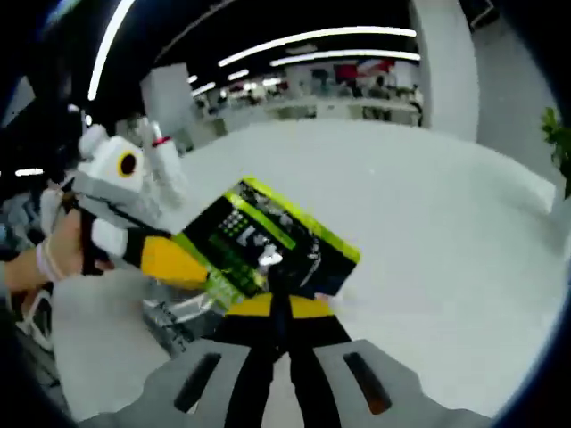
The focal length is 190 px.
Compare the depth of the white desk located at 429,232 and the green-and-black sachet located at 268,245; which is closer to the camera?
Answer:
the green-and-black sachet
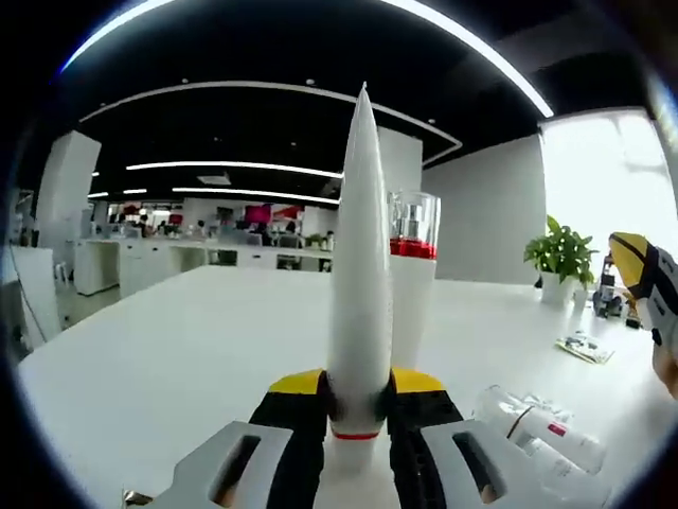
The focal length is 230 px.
Compare the depth of the spot at 345,343 and the spot at 387,118; which is closer to the camera?
Answer:
the spot at 345,343
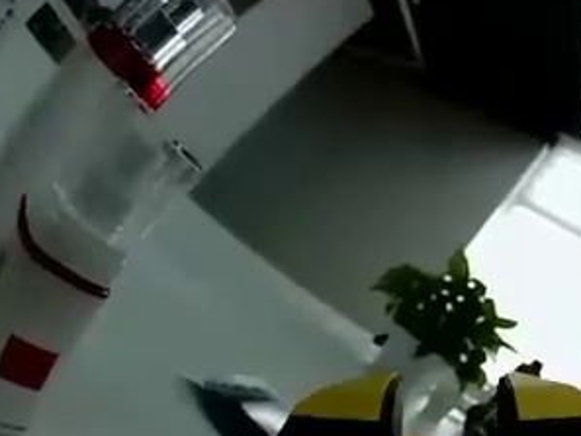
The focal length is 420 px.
Compare the depth of the small potted plant located at 441,329 and the white desk located at 147,378; which is closer to the camera?
Answer:
the white desk
